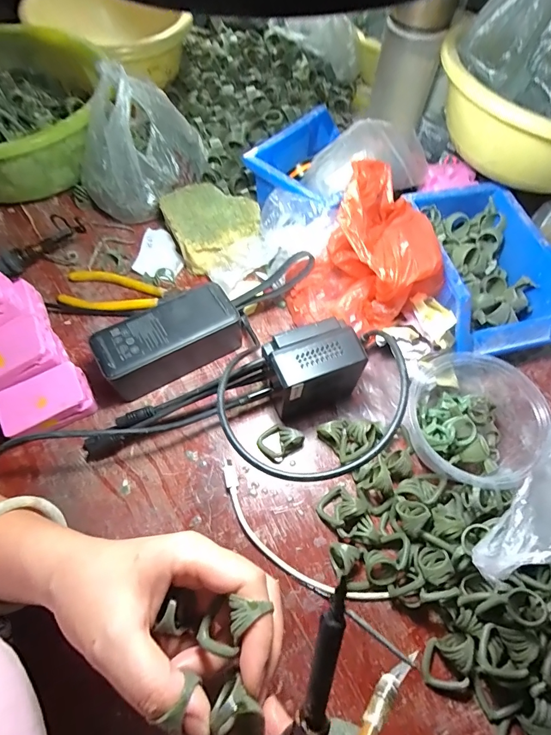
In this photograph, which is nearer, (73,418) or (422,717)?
(422,717)

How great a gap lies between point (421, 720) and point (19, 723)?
247 mm

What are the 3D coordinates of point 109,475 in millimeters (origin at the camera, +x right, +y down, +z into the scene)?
(-145, 96, 342)

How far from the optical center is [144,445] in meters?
0.35

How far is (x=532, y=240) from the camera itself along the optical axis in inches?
15.29

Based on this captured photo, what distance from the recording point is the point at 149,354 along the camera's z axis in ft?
1.12

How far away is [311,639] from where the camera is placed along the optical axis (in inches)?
11.01

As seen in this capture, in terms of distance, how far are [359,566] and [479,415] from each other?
0.17 metres

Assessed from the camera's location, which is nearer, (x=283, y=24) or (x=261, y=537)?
(x=261, y=537)

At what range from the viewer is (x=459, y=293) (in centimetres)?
34.5

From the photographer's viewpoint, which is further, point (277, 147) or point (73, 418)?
point (277, 147)

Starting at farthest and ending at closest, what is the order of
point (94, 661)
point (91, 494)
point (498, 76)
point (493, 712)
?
point (498, 76), point (91, 494), point (493, 712), point (94, 661)

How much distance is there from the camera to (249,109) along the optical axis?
555 millimetres

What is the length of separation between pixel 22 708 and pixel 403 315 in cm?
38.6

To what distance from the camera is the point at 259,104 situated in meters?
0.55

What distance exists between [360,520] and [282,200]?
1.070ft

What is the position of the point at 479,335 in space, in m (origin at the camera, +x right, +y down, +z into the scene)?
(0.195, -0.029, 0.363)

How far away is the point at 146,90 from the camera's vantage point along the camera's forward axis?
0.44 m

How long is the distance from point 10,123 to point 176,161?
17.6 centimetres

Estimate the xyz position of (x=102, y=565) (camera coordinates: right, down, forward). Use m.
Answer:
(-0.093, 0.107, 0.207)

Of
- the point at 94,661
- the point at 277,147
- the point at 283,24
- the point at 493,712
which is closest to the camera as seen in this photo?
the point at 94,661

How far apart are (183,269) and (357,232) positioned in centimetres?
21.4

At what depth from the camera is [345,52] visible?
614mm
